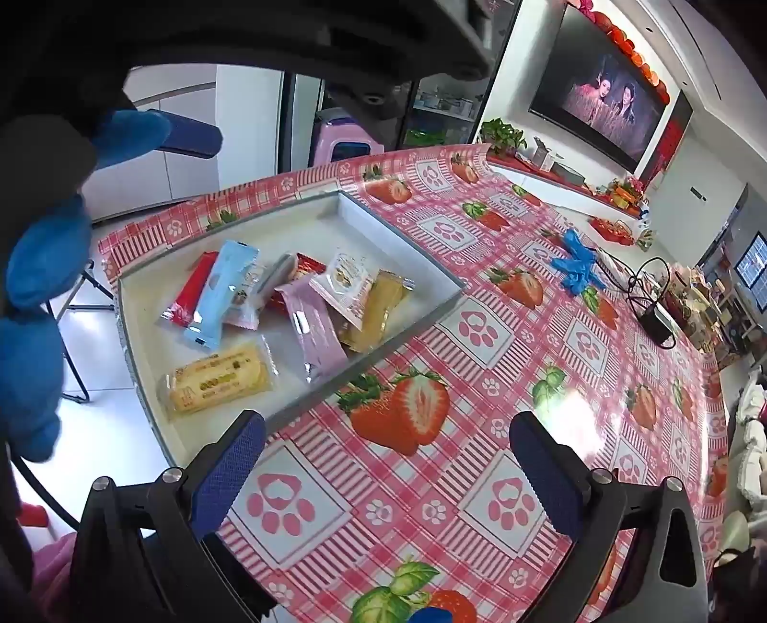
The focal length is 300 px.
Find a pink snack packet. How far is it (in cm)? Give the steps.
Pixel: (323, 353)
Endpoints: (296, 333), (330, 320)
Apparent size = √((330 − 296)² + (333 − 320)²) = 36 px
True size ≈ 2.9 cm
Distance = focal length × true size / apparent size = 300 × 2.9 / 36 = 24.2 cm
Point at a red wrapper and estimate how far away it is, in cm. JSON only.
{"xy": [182, 308], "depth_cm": 21.7}
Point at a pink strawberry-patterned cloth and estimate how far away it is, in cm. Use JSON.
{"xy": [331, 511], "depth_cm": 16.8}
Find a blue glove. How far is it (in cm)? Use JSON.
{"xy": [576, 269], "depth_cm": 41.1}
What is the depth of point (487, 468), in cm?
20.8
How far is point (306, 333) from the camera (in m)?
0.220
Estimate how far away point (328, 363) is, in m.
0.224
